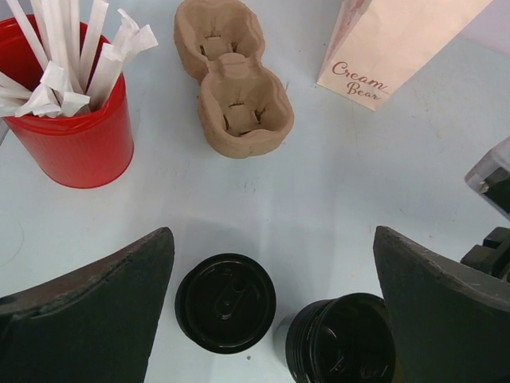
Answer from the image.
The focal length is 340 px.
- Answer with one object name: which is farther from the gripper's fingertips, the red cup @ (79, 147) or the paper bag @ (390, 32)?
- the paper bag
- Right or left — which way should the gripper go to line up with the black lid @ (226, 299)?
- left
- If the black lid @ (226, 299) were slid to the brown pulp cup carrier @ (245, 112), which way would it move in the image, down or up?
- up
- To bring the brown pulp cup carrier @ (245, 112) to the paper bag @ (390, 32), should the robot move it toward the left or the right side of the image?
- right
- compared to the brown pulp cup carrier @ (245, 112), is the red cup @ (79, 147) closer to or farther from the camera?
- closer
